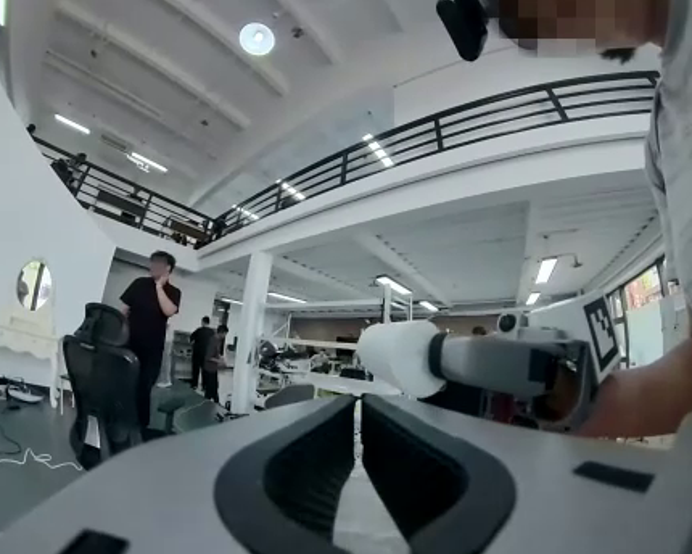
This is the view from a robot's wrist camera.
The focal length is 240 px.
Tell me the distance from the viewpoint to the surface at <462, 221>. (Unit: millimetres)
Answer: 2622mm
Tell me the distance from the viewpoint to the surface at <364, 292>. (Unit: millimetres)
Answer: 6025mm
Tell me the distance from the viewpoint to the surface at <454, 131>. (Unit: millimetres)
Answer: 2292mm
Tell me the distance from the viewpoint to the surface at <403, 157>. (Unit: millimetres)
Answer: 2798mm
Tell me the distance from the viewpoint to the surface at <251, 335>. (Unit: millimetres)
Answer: 3152mm
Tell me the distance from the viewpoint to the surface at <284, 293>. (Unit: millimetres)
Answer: 5810mm
